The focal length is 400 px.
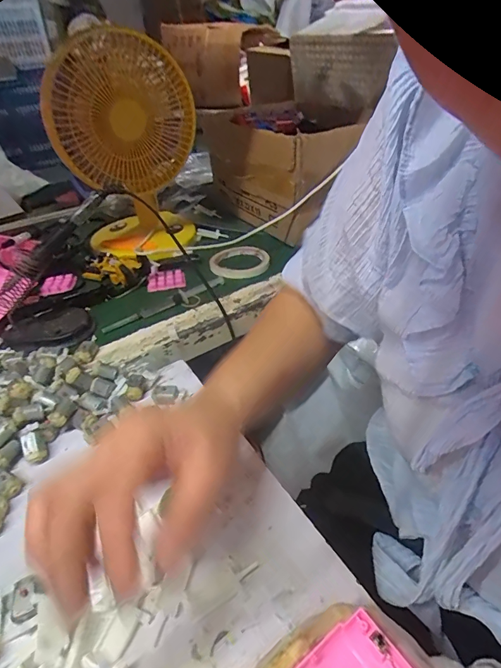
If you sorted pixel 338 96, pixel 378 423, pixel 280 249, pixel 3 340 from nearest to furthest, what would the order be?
pixel 378 423 < pixel 3 340 < pixel 280 249 < pixel 338 96

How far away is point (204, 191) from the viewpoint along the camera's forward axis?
873 millimetres

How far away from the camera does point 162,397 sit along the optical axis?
428 mm

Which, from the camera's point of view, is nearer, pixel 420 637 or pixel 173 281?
pixel 420 637

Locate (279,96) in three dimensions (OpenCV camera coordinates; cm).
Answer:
(12.2, -98.8, 165.6)

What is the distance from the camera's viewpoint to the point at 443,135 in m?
0.215

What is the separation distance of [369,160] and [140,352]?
0.341 meters

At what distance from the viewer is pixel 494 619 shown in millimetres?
291

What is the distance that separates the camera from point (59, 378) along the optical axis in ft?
1.457

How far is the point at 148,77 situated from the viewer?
567mm

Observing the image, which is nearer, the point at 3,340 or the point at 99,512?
the point at 99,512

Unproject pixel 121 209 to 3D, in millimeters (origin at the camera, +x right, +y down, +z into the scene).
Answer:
(-269, -259, 829)

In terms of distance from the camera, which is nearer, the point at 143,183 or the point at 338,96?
the point at 143,183

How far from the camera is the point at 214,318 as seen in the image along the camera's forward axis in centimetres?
54.1

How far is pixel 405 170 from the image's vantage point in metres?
0.225

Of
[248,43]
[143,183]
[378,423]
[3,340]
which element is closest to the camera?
[378,423]

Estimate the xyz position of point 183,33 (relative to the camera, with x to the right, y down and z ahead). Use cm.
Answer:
(-27.3, -121.8, 161.3)

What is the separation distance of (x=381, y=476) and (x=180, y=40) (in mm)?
1833

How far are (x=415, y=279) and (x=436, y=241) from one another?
56 mm

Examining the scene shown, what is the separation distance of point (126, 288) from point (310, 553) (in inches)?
18.73

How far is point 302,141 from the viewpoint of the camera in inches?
23.77

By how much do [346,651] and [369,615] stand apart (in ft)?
0.075

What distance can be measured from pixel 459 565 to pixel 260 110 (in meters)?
0.850
